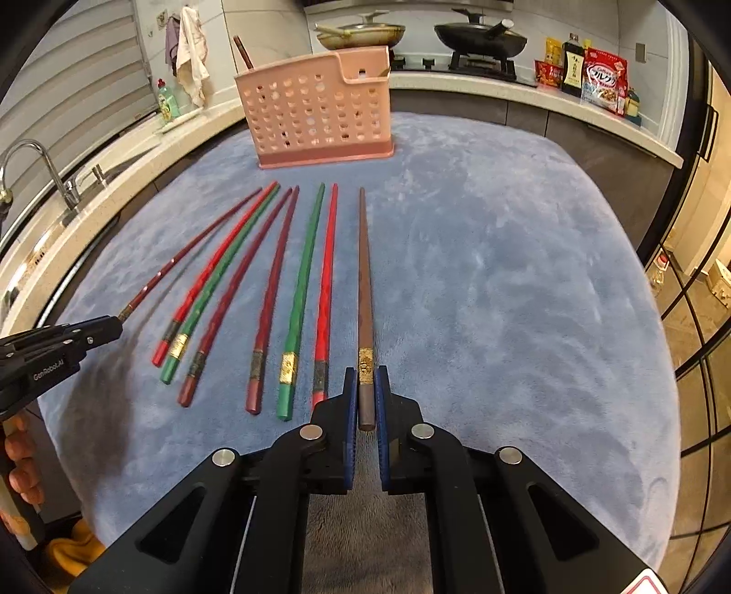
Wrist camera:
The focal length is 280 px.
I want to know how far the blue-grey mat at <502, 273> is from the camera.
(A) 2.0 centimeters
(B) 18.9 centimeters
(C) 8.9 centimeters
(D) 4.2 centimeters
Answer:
B
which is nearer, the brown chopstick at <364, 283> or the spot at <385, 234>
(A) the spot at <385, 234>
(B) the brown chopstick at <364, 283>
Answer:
B
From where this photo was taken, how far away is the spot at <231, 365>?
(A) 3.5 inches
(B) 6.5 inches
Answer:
B
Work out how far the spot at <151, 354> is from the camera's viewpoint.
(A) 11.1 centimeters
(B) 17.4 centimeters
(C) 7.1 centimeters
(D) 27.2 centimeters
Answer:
B
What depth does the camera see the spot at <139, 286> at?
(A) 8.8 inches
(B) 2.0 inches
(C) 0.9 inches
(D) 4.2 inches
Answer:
A
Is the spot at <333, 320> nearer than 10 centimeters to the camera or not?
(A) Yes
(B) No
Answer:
B
